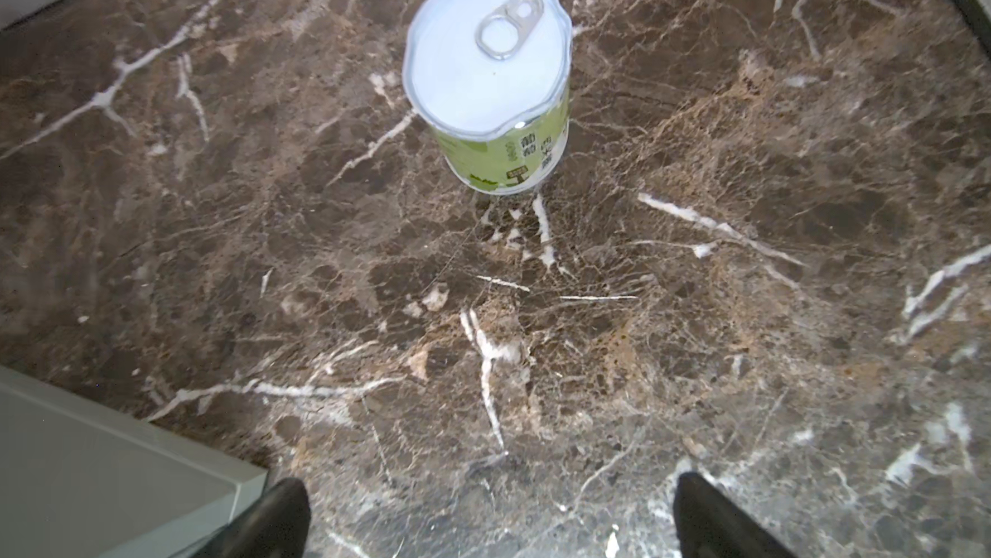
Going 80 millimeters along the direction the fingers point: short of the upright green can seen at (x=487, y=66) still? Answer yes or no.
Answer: yes
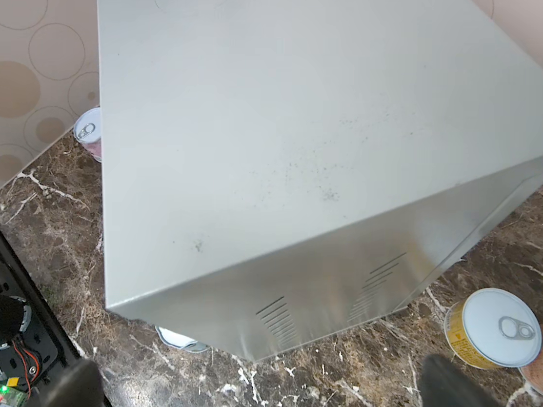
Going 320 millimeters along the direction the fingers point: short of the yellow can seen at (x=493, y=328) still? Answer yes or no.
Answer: no
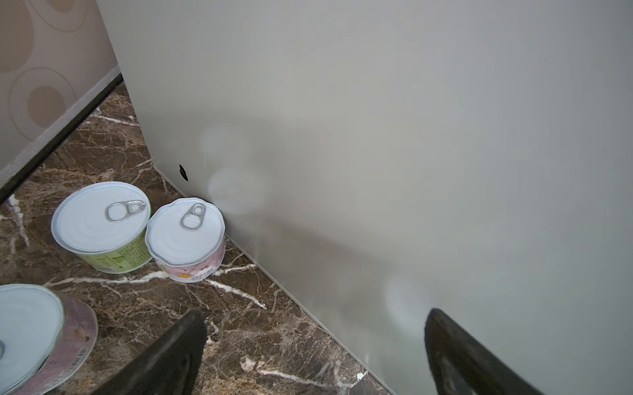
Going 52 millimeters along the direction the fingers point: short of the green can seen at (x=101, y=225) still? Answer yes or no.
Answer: yes
